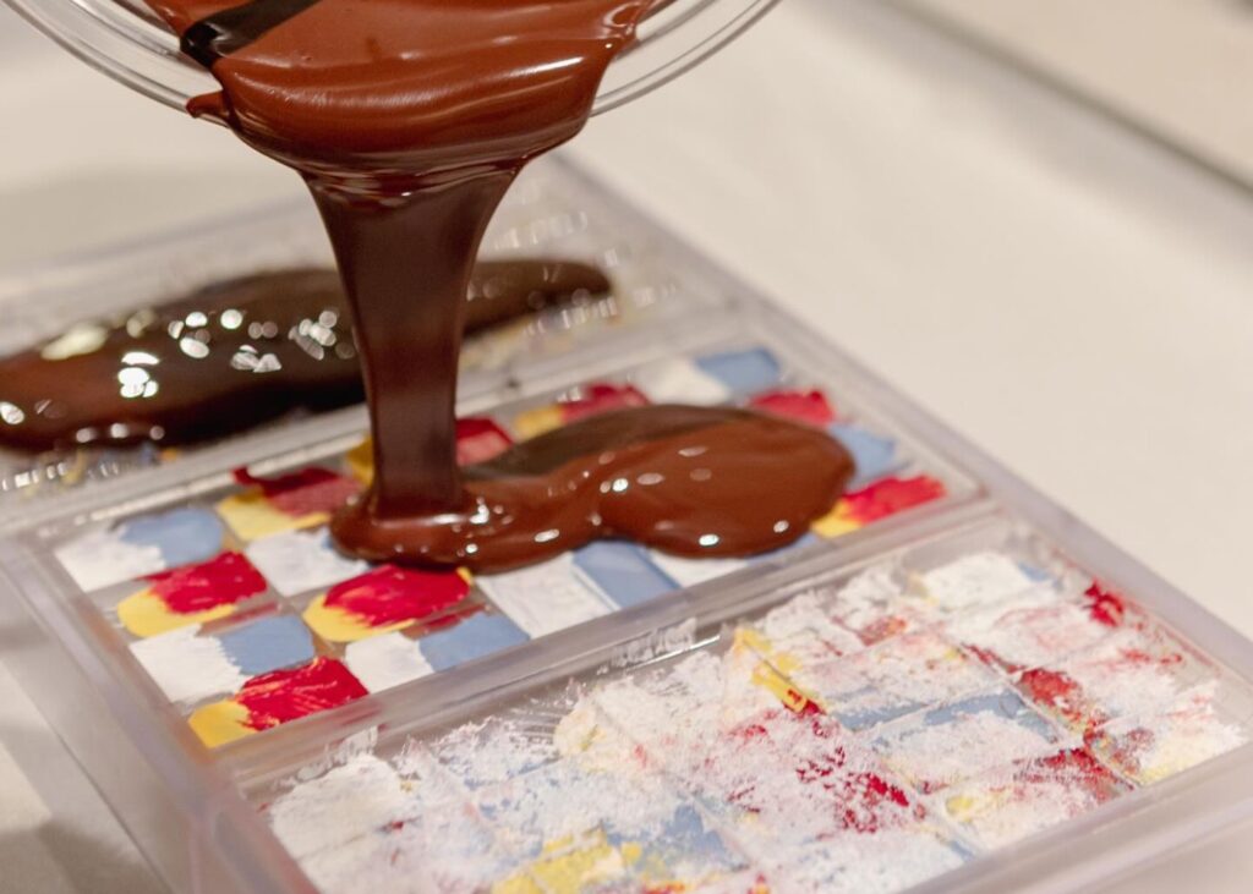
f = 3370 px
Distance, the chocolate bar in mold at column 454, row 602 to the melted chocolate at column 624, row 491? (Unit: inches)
1.5
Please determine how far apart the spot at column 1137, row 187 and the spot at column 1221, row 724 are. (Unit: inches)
7.2
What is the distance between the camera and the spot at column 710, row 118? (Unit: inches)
29.1
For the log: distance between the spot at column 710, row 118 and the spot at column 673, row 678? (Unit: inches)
8.8
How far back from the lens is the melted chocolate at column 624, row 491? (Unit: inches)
22.8
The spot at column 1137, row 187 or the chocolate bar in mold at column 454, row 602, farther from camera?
spot at column 1137, row 187
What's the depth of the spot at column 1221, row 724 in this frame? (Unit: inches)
21.1
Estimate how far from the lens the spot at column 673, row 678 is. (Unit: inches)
21.4
